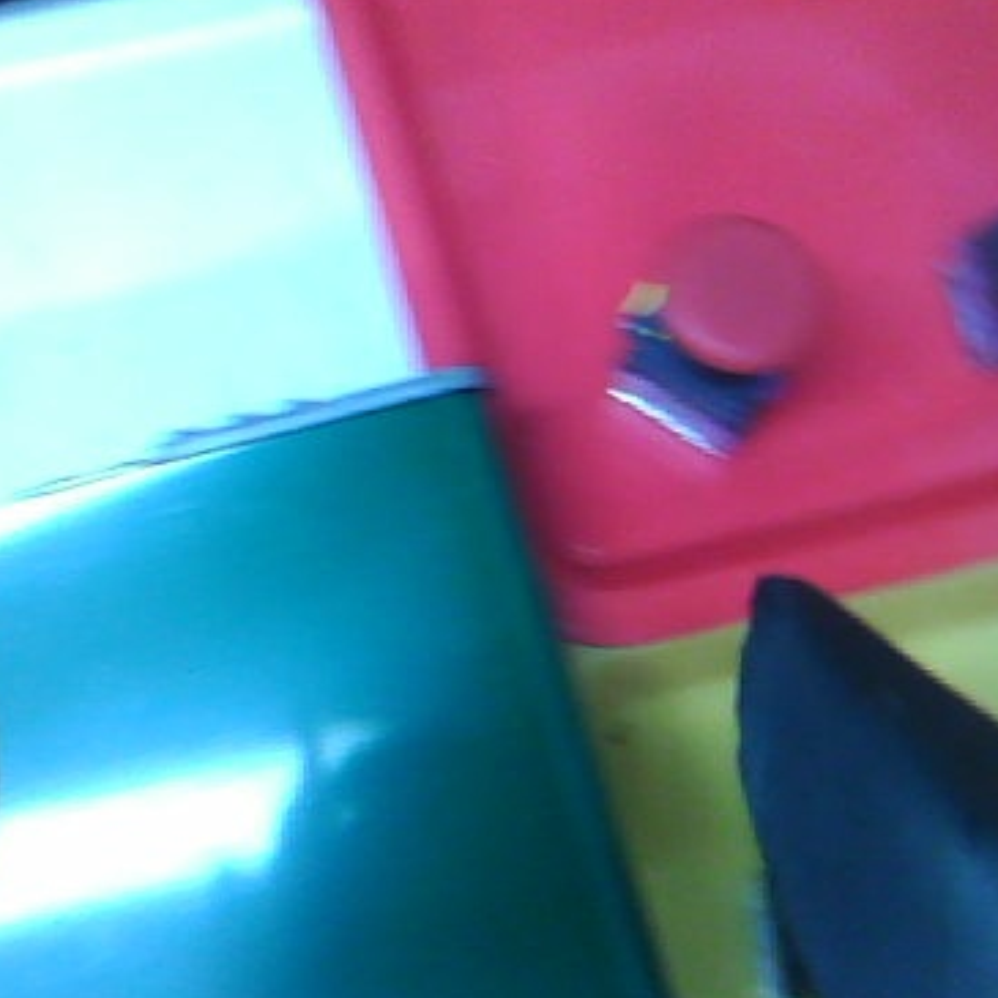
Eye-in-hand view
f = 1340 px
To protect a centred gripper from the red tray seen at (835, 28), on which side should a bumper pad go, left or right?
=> right
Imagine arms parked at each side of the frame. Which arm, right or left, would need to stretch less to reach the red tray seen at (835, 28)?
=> right
